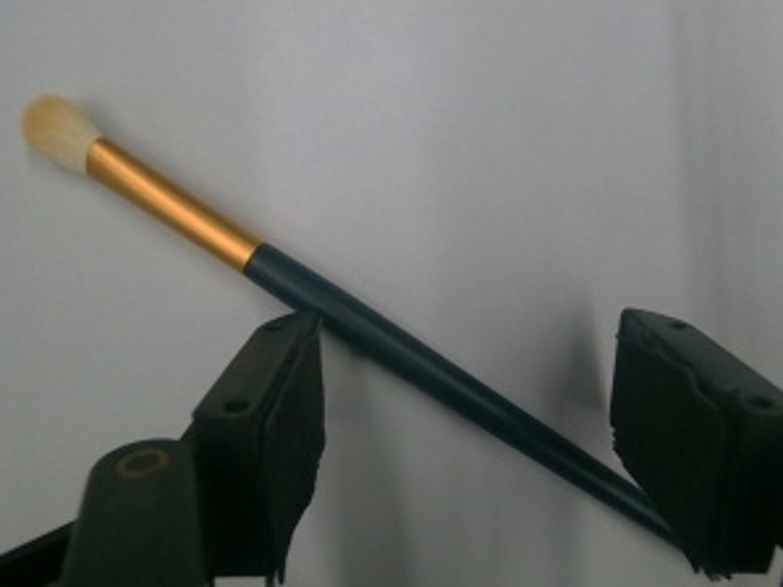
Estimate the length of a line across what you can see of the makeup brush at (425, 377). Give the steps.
True size ≈ 14.6 cm
Opposite edges: (27, 108), (671, 544)
Size in pixels = √((671 − 27)² + (544 − 108)²) = 778 px
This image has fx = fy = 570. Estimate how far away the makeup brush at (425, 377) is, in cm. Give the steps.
Depth = focal length × true size ÷ size in pixels = 570 × 14.6 ÷ 778 = 10.7 cm
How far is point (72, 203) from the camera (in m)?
0.11
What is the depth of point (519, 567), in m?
0.11
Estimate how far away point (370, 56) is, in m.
0.11
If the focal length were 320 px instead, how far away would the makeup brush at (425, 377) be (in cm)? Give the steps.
Depth = focal length × true size ÷ size in pixels = 320 × 14.6 ÷ 778 = 6.0 cm
